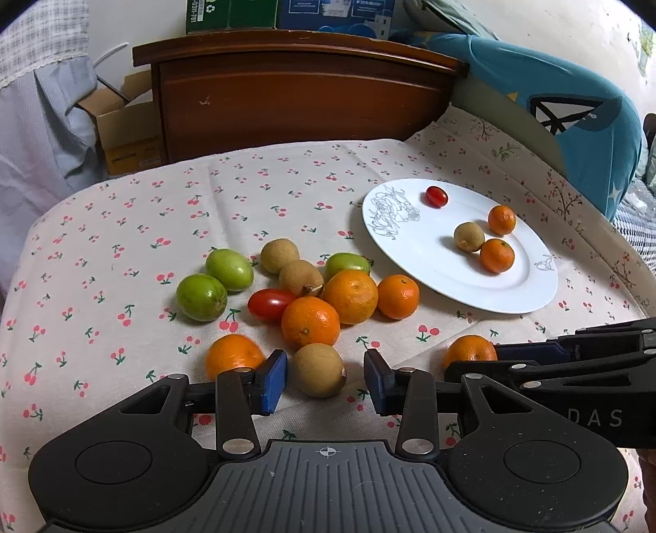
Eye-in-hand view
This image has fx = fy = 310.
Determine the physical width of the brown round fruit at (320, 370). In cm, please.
2.5 cm
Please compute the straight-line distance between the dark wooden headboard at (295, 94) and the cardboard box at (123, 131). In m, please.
0.319 m
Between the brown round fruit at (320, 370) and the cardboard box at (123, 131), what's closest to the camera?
The brown round fruit
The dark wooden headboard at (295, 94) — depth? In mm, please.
365 mm
